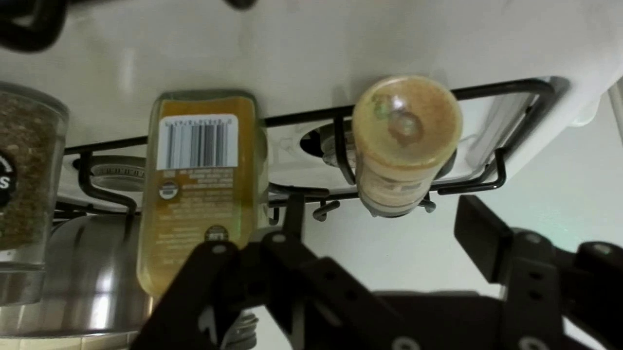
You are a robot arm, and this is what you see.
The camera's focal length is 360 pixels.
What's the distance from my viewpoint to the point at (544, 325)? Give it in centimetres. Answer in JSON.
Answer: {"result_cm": 7.4}
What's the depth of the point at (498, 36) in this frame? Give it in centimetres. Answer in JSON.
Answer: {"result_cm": 13.7}
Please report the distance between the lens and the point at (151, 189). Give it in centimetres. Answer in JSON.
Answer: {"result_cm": 14.8}
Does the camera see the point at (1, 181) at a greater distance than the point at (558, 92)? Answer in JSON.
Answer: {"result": false}
